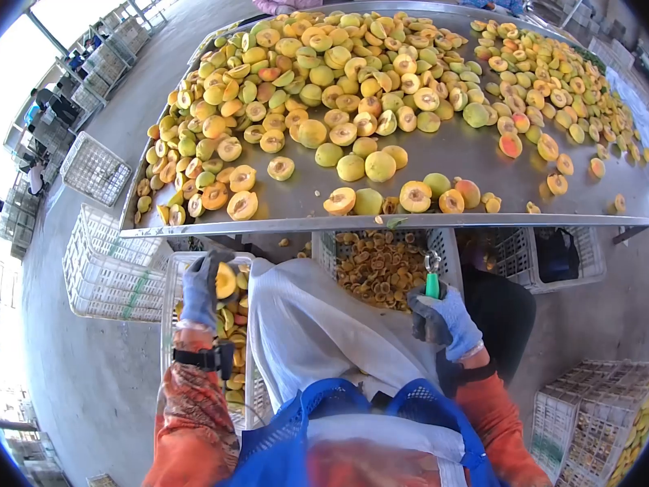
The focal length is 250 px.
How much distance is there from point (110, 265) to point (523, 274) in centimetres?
126.6

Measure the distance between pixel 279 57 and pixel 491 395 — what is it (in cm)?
84.4

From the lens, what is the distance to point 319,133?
51.2 cm

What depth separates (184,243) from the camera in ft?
3.446

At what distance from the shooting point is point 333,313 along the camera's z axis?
0.426m

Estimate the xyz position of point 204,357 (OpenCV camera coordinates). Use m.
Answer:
(-0.179, 0.170, 0.313)

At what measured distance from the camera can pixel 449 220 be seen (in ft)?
1.269

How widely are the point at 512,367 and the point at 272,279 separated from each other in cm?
48.6

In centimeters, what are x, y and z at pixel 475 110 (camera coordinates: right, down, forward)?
(35.4, -31.0, 44.4)

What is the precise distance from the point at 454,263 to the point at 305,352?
0.397 meters

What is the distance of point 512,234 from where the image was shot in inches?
24.81

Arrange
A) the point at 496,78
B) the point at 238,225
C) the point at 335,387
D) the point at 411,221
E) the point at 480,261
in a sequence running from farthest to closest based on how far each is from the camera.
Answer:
1. the point at 480,261
2. the point at 496,78
3. the point at 238,225
4. the point at 411,221
5. the point at 335,387

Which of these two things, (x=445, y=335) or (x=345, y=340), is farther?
(x=345, y=340)

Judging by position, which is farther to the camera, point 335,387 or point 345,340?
point 345,340

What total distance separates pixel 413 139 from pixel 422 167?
7.9 cm

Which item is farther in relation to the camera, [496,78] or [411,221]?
[496,78]

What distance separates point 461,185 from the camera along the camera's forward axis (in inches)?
16.90

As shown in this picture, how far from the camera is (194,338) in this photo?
311 millimetres

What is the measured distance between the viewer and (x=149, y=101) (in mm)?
1824

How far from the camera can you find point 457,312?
0.307m

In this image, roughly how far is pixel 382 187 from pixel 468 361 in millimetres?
373

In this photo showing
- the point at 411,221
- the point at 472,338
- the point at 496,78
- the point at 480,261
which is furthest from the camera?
the point at 480,261

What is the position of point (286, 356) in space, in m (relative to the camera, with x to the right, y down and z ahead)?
(-0.067, 0.200, 0.407)
